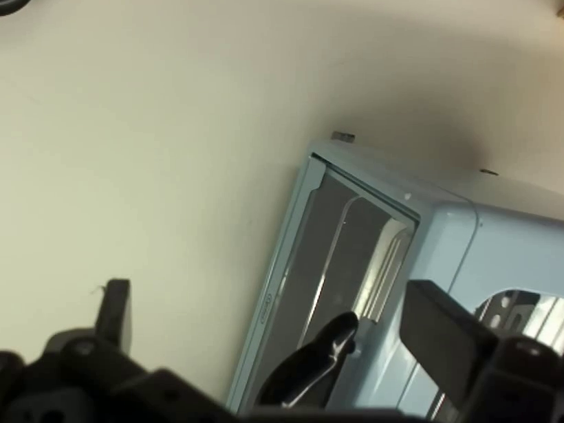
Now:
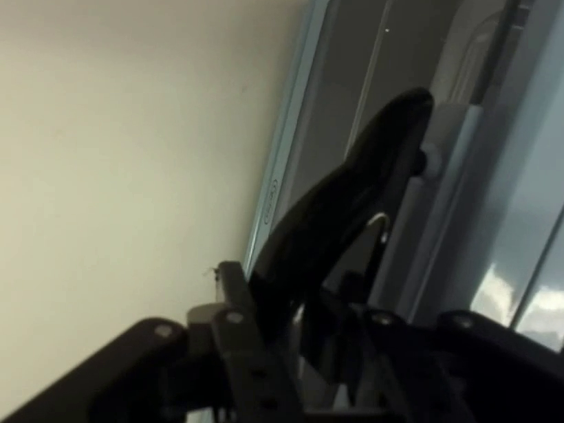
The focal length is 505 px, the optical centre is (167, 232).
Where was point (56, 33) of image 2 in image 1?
[122, 182]
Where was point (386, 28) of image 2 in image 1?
[342, 224]
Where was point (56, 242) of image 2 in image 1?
hidden
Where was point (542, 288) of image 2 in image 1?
hidden
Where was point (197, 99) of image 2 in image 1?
[216, 228]
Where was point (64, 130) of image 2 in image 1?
[121, 244]
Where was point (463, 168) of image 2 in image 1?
[358, 357]
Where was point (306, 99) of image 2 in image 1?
[292, 246]
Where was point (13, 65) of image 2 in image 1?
[90, 201]
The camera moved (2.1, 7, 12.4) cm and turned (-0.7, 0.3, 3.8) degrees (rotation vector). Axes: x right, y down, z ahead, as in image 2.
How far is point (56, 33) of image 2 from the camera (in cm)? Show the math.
Match in image 1: (122, 182)
Lens distortion: small
With the camera's turn undone = (122, 182) rotated by (0.7, -0.3, -3.8) degrees = (116, 179)
Parallax in y = 179 - 33 = 146 px
Pixels from centre = 179 - 232 = -53 px
Depth = (focal length * move down - pixels from centre * move ahead) / parallax = (505 * 7 - (-53) * 12.4) / 146 = (3535 - (-657.2)) / 146 = 4192.2 / 146 = 28.7 cm
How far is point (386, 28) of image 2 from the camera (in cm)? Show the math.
Match in image 1: (342, 224)
Lens distortion: small
With the camera's turn undone = (342, 224) rotated by (0.7, -0.3, -3.8) degrees = (338, 206)
Parallax in y = 206 - 28 = 178 px
Pixels from centre = 206 - 232 = -26 px
Depth = (focal length * move down - pixels from centre * move ahead) / parallax = (505 * 7 - (-26) * 12.4) / 178 = (3535 - (-322.4)) / 178 = 3857.4 / 178 = 21.7 cm
